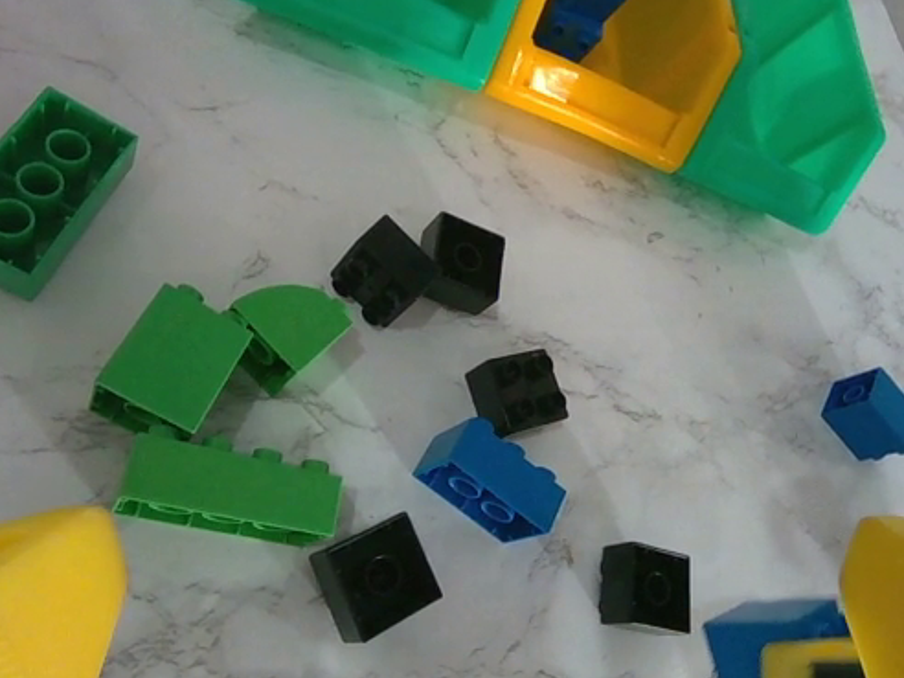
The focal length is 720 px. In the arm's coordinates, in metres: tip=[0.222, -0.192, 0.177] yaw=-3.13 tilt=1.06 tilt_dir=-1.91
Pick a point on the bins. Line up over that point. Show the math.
Bins: at (359, 10)
Spot straight below the gripper: (207, 610)
Offset right in the image: about 0.014 m
Offset up in the image: about 0.235 m
Image right, in the arm's axes = (cos(yaw), sin(yaw)) = (cos(-3.13), sin(-3.13)) = (-1.000, -0.012)
Image up, in the arm's axes = (-sin(yaw), cos(yaw)) = (0.012, -1.000)
Move = offset right * image right + offset up * image up = 0.014 * (-1.000, -0.012) + 0.235 * (0.012, -1.000) = (-0.011, -0.235) m
Target = tip + move = (0.222, -0.192) + (-0.011, -0.235) = (0.211, -0.427) m
Distance to move = sqrt((-0.011)^2 + (-0.235)^2) = 0.235 m
Lined up before the move (within 0.02 m)? 0.235 >= 0.02, so no
